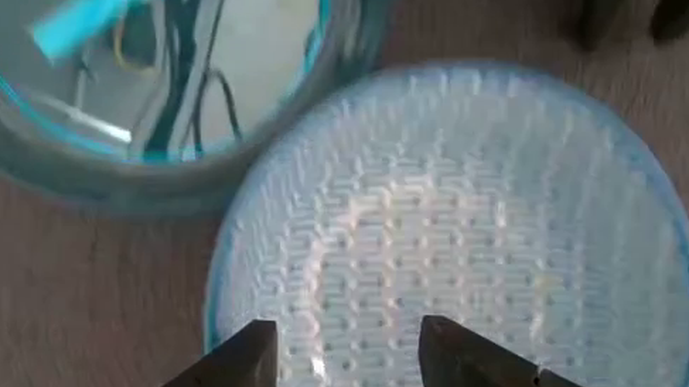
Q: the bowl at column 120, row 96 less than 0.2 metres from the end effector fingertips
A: Yes
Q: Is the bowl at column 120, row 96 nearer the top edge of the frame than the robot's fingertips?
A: Yes
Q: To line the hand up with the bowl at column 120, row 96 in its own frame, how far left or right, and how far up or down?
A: 0.073 metres left, then 0.050 metres up
